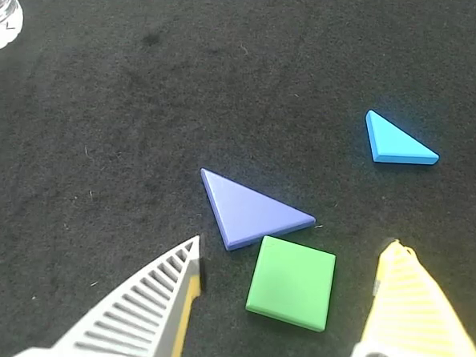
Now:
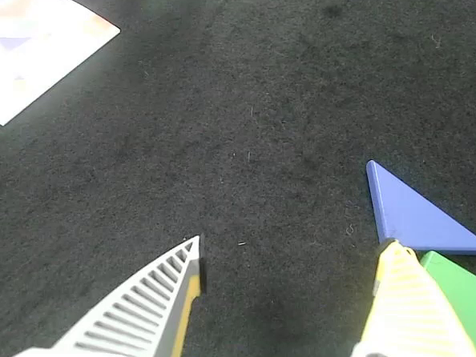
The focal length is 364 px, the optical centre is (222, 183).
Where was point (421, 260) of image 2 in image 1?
[260, 246]
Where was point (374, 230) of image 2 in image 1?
[218, 232]
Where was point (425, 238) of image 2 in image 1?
[258, 226]
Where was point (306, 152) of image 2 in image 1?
[145, 176]
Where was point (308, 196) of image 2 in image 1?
[154, 217]
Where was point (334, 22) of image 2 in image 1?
[154, 50]
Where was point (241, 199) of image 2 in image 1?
[89, 239]
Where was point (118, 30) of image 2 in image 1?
out of view
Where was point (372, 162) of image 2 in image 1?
[203, 171]
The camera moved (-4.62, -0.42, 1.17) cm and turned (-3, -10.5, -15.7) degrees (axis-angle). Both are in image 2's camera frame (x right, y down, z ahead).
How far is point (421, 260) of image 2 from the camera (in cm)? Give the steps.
In image 1: (260, 246)
Lens distortion: small
With the camera's turn undone = (260, 246) rotated by (3, 10.5, 15.7) degrees = (311, 246)
Shift in x = 311 - 421 = -110 px
Pixels from centre = 311 - 222 = 89 px
Depth = (focal length · move right - pixels from centre · move ahead) / shift = (364 · (-4.62) - 89 · 1.17) / (-110) = (-1681.68 - 104.13) / (-110) = -1785.81 / (-110) = 16.2 cm
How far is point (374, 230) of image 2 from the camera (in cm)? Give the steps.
In image 1: (218, 232)
Lens distortion: small
With the camera's turn undone = (218, 232) rotated by (3, 10.5, 15.7) degrees = (274, 220)
Shift in x = 274 - 374 = -100 px
Pixels from centre = 274 - 222 = 52 px
Depth = (focal length · move right - pixels from centre · move ahead) / shift = (364 · (-4.62) - 52 · 1.17) / (-100) = (-1681.68 - 60.84) / (-100) = -1742.52 / (-100) = 17.4 cm
